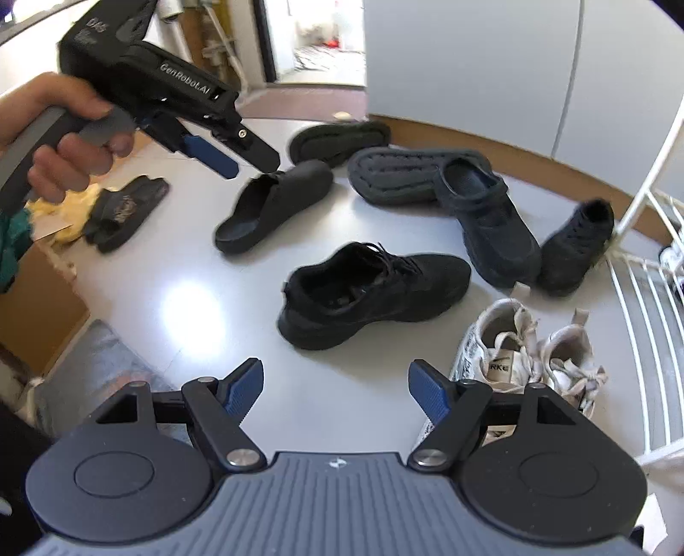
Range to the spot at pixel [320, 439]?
approximately 36.2 cm
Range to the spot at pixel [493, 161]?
approximately 67.8 cm
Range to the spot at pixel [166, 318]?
approximately 49.4 cm
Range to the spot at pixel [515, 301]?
approximately 33.5 cm
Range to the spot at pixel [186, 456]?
approximately 5.2 cm
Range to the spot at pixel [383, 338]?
approximately 44.6 cm
